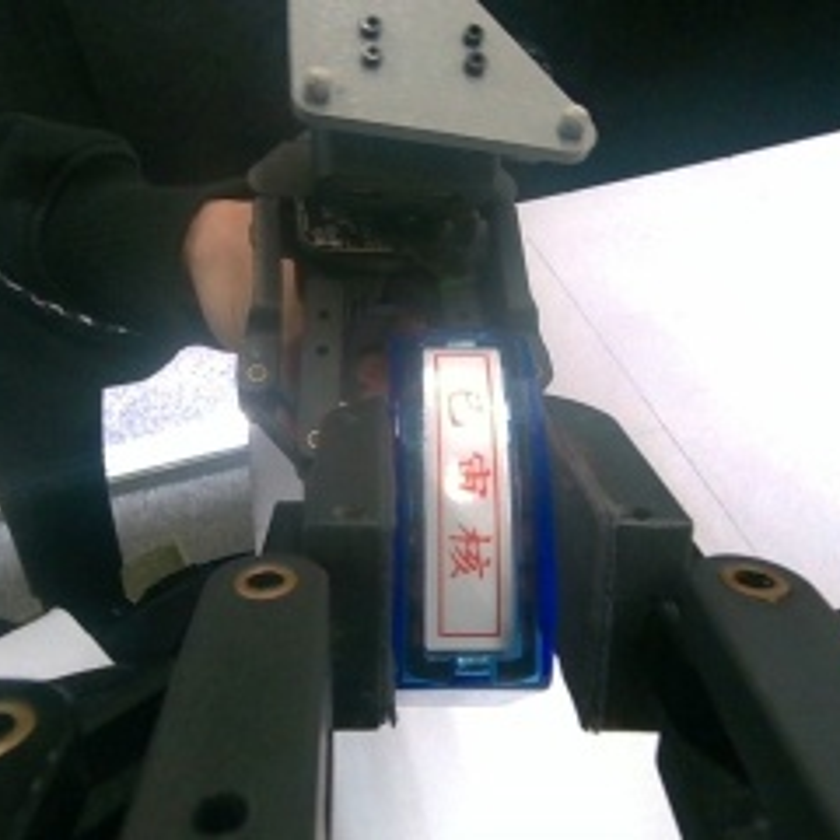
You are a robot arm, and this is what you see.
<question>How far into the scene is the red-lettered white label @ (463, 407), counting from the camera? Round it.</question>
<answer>0.09 meters</answer>
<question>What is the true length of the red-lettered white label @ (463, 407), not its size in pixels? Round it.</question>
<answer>0.03 meters</answer>
